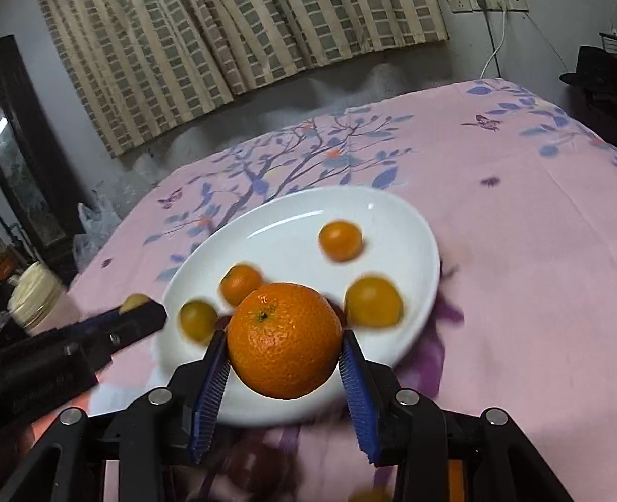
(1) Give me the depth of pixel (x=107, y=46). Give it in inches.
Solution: 33.6 inches, roughly.
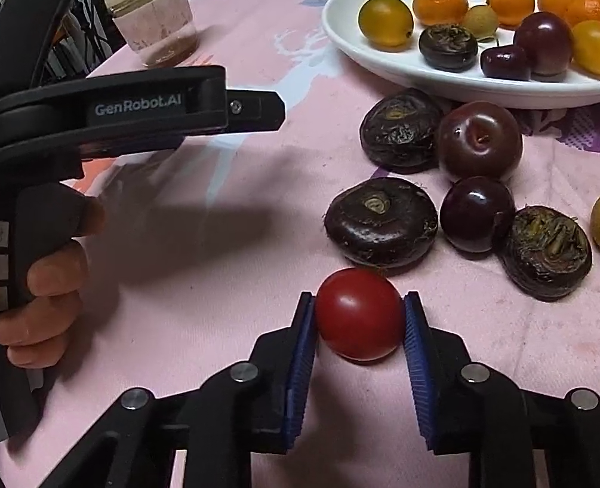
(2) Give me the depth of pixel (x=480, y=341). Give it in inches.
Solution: 4.4 inches, roughly.
